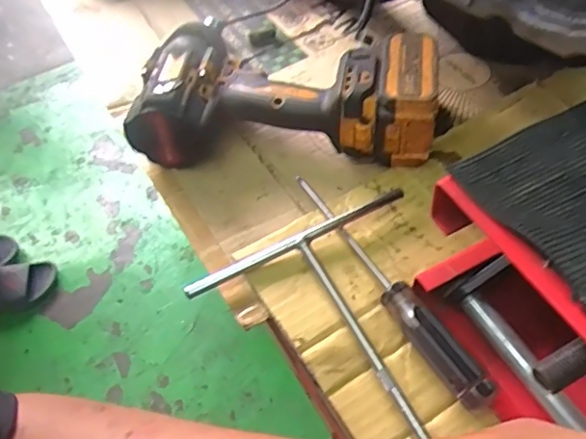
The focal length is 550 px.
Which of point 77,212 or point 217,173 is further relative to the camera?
point 77,212

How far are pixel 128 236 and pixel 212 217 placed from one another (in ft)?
3.282

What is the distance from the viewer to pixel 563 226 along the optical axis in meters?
0.281

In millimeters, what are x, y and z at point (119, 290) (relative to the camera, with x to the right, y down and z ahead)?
(-417, 171, 1326)

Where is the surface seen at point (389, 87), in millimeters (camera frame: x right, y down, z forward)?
(81, -111, 461)

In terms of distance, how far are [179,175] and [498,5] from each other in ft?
1.006

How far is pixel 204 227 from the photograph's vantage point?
472 mm

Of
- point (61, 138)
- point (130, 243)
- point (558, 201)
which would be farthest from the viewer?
point (61, 138)

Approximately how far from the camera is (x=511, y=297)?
0.402 metres

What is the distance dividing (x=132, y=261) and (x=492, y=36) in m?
1.030

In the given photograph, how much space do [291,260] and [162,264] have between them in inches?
37.60

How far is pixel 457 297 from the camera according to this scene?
0.408 m

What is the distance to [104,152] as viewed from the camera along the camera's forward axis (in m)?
1.625

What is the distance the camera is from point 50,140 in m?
1.677

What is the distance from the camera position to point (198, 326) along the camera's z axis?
1.209 m

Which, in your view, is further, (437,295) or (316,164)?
(316,164)

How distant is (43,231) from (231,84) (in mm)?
1125

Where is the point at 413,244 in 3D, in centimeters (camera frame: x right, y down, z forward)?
(10.1, 2.0, 45.8)

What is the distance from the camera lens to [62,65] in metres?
2.013

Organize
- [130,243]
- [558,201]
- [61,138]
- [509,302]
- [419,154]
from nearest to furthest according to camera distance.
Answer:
1. [558,201]
2. [509,302]
3. [419,154]
4. [130,243]
5. [61,138]

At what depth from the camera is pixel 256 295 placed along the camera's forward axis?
16.98 inches

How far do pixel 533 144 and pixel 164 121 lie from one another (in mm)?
309

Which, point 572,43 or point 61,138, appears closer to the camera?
point 572,43
